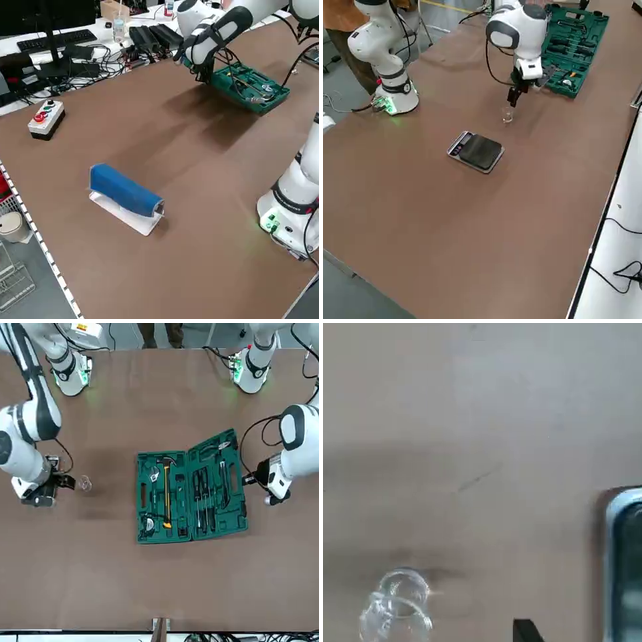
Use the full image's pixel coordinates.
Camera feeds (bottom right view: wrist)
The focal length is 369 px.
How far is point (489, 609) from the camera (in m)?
0.314
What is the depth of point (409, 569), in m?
0.310
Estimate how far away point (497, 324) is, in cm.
26.5
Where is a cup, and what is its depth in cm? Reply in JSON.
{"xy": [397, 614], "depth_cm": 31.9}
